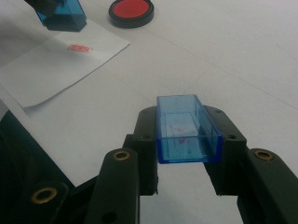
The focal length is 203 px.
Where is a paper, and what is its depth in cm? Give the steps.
Position in the image: (58, 65)
Opposite edges: (9, 92), (110, 32)
Span in pixels = √((110 − 9)² + (92 − 32)²) = 117 px
True span ≈ 15.0 cm
Depth = focal length × true span / span in pixels = 203 × 15.0 / 117 = 26.0 cm
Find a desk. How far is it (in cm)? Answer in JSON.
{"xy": [266, 60], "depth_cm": 25.1}
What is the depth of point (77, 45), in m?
0.280
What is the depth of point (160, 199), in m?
0.167
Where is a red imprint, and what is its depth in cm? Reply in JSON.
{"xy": [79, 48], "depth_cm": 27.6}
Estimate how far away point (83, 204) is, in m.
0.063
